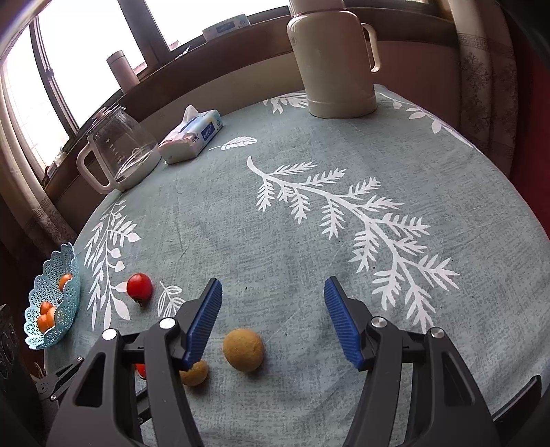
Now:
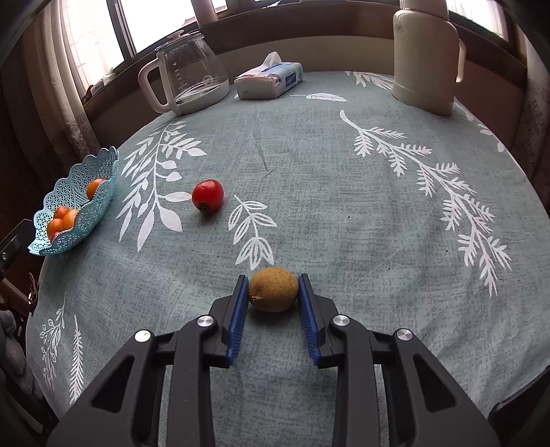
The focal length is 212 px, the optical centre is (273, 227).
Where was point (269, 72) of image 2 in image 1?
[185, 131]
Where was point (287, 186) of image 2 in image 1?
[197, 265]
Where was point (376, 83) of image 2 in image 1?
[294, 103]
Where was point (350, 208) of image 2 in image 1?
[247, 278]
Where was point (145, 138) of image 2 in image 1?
[97, 223]
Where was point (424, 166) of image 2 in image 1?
[333, 197]
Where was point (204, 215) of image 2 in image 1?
[141, 304]
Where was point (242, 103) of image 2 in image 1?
[168, 170]
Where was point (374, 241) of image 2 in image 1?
[269, 309]
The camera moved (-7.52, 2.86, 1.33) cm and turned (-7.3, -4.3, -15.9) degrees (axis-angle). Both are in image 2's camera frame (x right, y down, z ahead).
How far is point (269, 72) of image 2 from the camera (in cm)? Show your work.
Match in image 1: (185, 131)
Lens distortion: too large to triangulate
Depth ≈ 31.9 cm
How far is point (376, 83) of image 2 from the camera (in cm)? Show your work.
Match in image 1: (294, 103)
Lens distortion: too large to triangulate
Depth ≈ 33.8 cm
